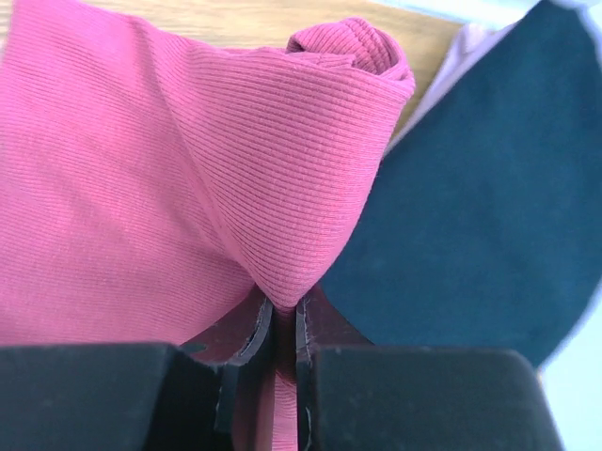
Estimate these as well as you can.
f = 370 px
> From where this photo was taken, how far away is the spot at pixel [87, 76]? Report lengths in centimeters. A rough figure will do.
Roughly 15 cm
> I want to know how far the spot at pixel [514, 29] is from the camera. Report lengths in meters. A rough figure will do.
Roughly 0.23 m
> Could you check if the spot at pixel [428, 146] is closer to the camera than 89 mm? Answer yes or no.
No
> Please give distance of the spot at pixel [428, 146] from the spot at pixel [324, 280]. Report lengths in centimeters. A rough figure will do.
Roughly 10 cm
